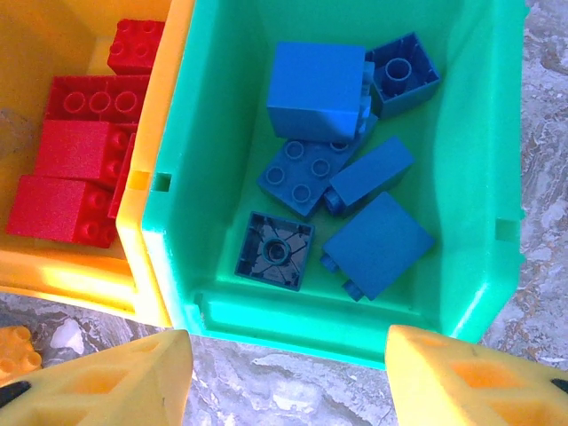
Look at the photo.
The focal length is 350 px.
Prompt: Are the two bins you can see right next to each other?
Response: Yes, they're side by side.

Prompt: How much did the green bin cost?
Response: Can't tell from the photo.

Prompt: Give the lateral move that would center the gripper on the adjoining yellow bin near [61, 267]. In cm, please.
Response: left 10.3cm

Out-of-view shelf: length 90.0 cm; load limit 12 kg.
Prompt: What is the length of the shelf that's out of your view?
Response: The shelf is 90.0 cm long.

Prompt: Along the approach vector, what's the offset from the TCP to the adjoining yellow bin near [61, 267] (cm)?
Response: approx. 6.2cm

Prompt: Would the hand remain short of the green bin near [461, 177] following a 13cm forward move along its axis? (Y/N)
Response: N

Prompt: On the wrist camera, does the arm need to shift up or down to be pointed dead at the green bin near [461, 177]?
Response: up

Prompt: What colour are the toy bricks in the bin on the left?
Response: The toy bricks in the left bin are red.

